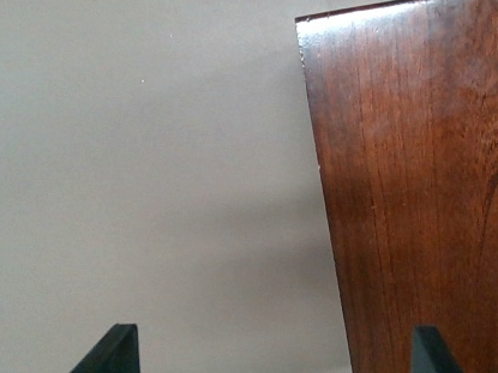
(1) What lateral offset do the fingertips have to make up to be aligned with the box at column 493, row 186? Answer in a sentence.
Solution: That's 6.1 in to the right.
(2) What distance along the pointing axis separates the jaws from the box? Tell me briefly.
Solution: 7.6 in from the fingertips.
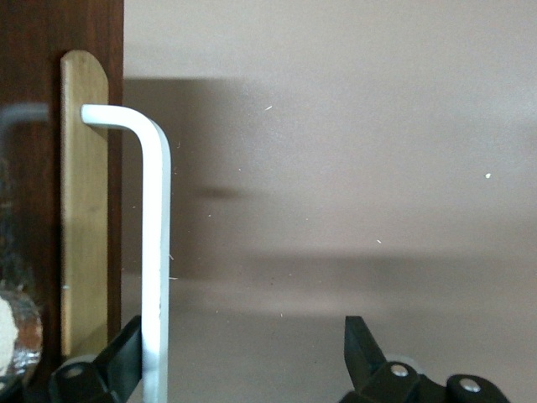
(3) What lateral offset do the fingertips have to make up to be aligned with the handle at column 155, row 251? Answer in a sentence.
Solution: That's 1.4 in to the left.
